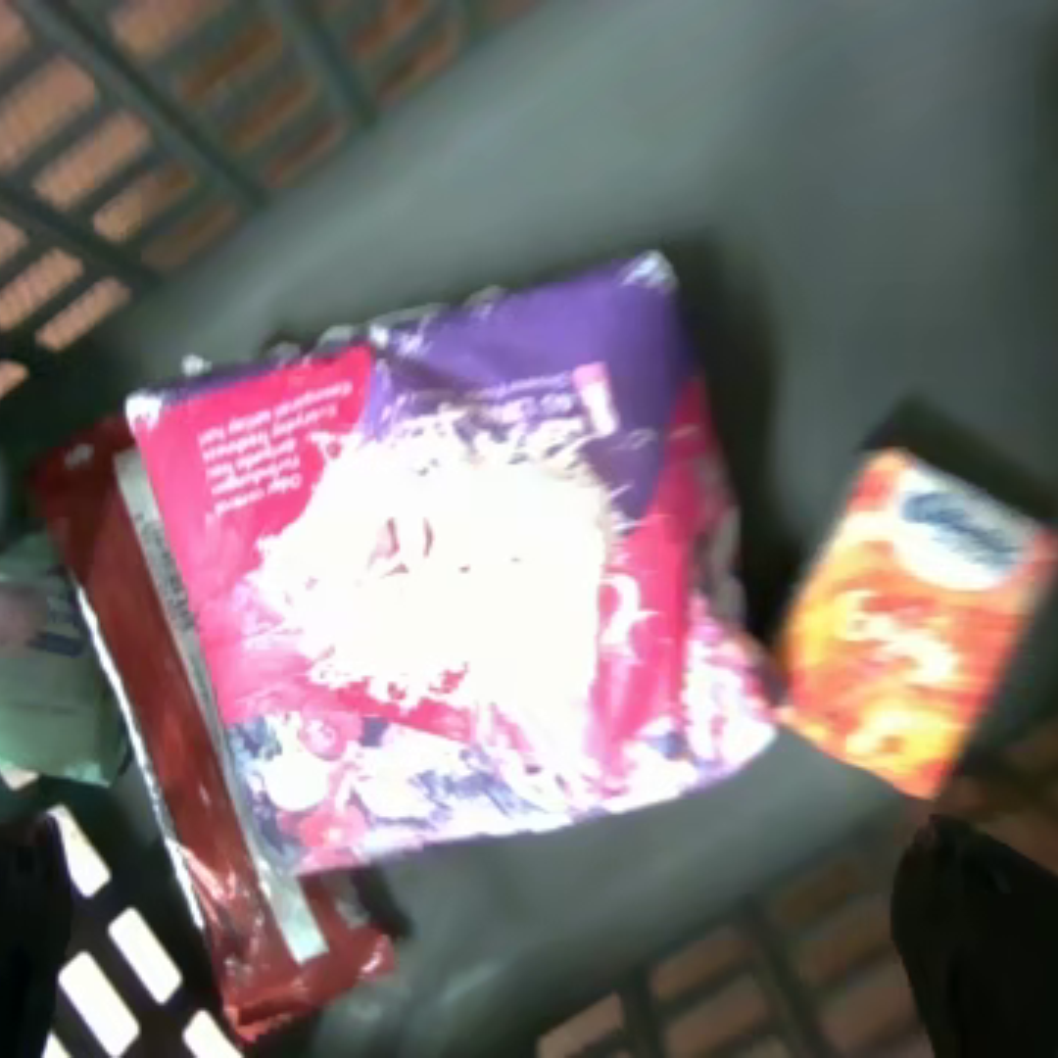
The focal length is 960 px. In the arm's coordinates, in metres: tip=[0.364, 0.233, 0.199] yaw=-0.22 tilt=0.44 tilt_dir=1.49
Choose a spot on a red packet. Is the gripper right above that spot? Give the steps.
Red packet: at (298, 950)
Going straight down, the gripper lands at: (506, 676)
Error right in the image ≈ -0.058 m
Error up in the image ≈ -0.088 m
Image right, in the arm's axes = (cos(yaw), sin(yaw)) = (cos(-0.22), sin(-0.22)) = (0.976, -0.218)
Image up, in the arm's axes = (-sin(yaw), cos(yaw)) = (0.218, 0.976)
Move = error right * image right + error up * image up = -0.058 * (0.976, -0.218) + (-0.088) * (0.218, 0.976) = (-0.076, -0.073) m
Target = tip + move = (0.364, 0.233) + (-0.076, -0.073) = (0.288, 0.160) m
Length of the move = sqrt((-0.076)^2 + (-0.073)^2) = 0.105 m
Lined up (within 0.02 m)? 0.105 >= 0.02, so no
